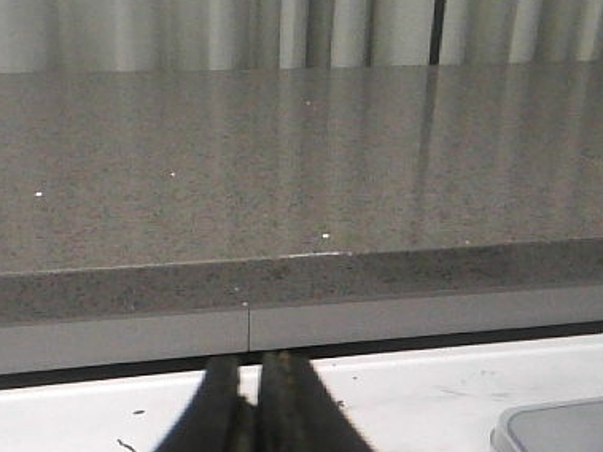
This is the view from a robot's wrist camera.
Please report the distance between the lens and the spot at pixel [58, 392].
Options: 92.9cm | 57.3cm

57.3cm

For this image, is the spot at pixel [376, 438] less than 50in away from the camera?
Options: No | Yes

Yes

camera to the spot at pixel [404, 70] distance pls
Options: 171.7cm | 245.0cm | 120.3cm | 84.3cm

120.3cm

